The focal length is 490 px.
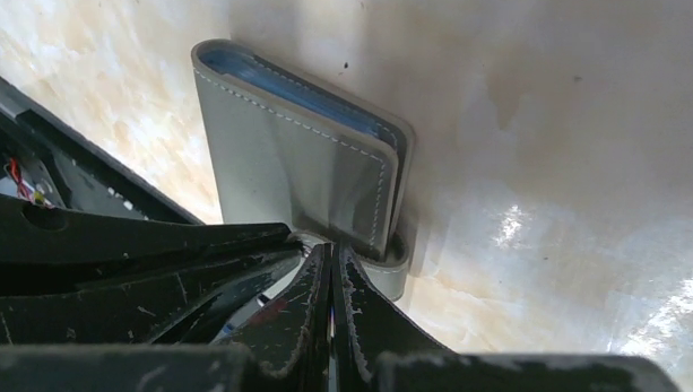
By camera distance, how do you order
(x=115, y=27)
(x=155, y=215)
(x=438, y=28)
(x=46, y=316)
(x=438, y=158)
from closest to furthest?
(x=46, y=316)
(x=438, y=28)
(x=438, y=158)
(x=115, y=27)
(x=155, y=215)

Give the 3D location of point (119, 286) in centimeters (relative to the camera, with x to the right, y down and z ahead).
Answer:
(-4.8, 1.9, 10.4)

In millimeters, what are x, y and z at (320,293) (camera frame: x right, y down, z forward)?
(-5, 20, 103)

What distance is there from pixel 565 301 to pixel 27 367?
129 mm

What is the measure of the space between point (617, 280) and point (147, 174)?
0.238 metres

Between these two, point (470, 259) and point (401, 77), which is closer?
point (401, 77)

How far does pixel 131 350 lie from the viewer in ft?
0.111

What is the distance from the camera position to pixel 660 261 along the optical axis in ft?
0.354

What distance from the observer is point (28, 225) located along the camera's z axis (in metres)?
0.097

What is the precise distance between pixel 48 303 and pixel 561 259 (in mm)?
115

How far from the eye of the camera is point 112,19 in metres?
0.199

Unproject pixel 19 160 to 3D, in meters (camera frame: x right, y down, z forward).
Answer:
(-0.274, -0.029, 0.405)

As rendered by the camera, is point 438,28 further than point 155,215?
No

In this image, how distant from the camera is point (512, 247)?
0.437 feet

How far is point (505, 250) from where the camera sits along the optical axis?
0.443 feet

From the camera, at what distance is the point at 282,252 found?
0.151m

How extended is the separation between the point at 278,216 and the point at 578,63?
0.350 feet

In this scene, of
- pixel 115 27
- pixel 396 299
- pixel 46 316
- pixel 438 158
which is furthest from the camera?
pixel 115 27

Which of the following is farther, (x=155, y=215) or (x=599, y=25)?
(x=155, y=215)

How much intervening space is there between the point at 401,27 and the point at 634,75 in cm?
5.1

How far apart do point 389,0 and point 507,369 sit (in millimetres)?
99

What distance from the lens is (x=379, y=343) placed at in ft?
0.254

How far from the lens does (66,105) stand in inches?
11.61
